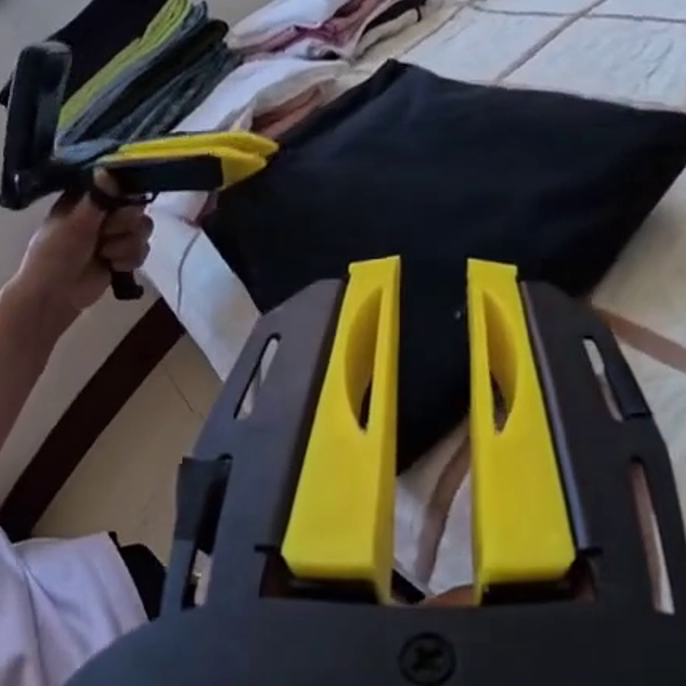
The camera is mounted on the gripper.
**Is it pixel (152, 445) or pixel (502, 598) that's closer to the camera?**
Pixel (502, 598).

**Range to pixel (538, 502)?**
Around 6.3 centimetres.

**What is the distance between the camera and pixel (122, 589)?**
Around 25.3 centimetres.

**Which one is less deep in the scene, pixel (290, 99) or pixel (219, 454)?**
Pixel (219, 454).

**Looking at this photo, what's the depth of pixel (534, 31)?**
Around 39.9 centimetres.

